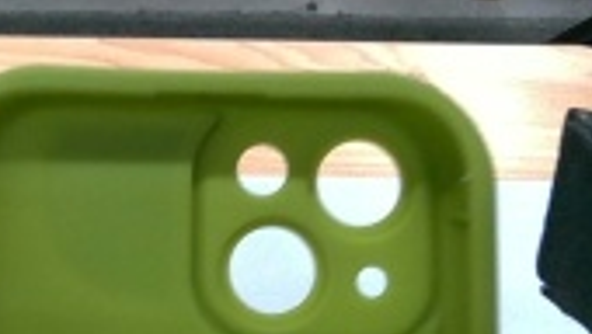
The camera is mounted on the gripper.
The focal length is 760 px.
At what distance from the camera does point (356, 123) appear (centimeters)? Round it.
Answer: Roughly 11 cm from the viewpoint.
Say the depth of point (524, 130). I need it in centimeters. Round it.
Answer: The depth is 30 cm.
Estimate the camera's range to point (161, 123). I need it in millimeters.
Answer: 108 mm.
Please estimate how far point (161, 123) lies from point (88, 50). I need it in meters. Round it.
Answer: I get 0.22 m.
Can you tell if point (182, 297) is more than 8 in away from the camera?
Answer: nope
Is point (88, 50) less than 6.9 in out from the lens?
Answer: nope
